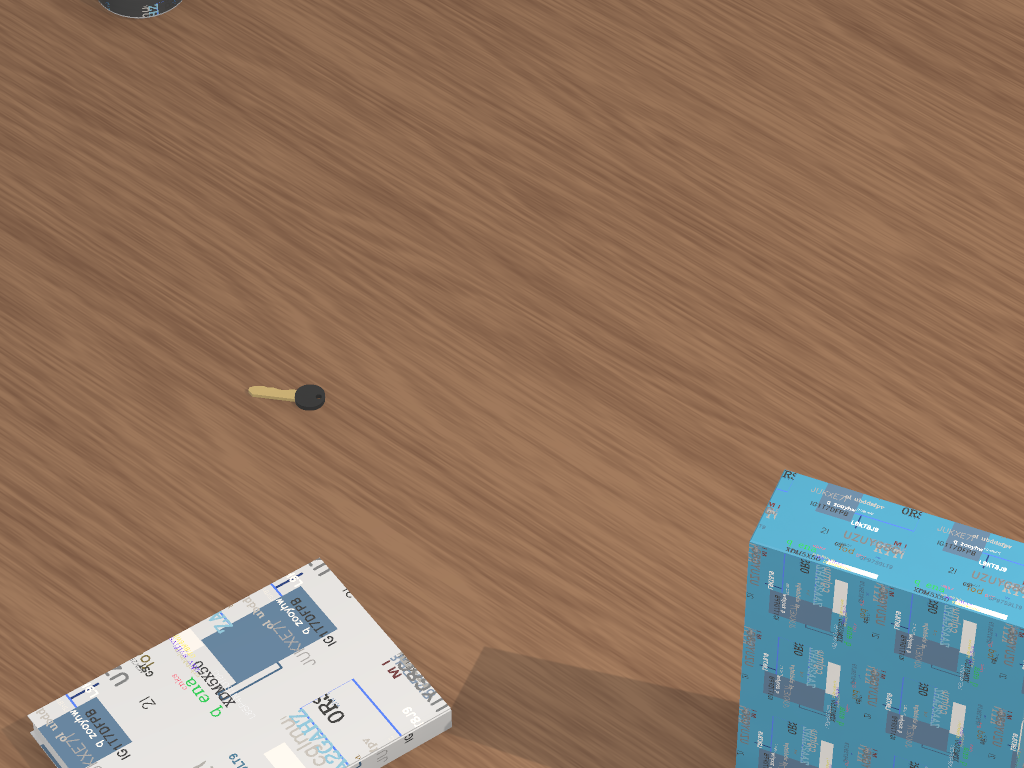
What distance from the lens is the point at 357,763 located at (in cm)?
232.8

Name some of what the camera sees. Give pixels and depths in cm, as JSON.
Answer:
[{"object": "key", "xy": [298, 396], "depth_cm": 253.5}]

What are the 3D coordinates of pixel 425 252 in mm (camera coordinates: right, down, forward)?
(-57, -86, 2623)

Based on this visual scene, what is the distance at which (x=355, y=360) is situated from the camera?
2.56m

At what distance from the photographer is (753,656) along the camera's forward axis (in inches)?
88.44

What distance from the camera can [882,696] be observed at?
2.23 meters

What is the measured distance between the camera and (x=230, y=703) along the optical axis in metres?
2.36

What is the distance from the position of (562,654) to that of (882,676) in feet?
0.84

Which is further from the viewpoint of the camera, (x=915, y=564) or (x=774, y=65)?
(x=774, y=65)

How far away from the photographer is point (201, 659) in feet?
7.80

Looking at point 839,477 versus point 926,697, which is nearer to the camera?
point 926,697

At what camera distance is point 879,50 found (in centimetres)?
274.7

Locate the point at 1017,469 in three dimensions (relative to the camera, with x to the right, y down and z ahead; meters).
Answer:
(0.316, 0.053, 2.496)

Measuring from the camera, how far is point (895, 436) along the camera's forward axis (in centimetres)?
251.4

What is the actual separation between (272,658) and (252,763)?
7.8 centimetres

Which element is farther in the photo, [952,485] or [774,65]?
[774,65]

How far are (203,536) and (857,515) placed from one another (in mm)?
471

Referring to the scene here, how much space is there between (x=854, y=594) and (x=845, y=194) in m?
0.54
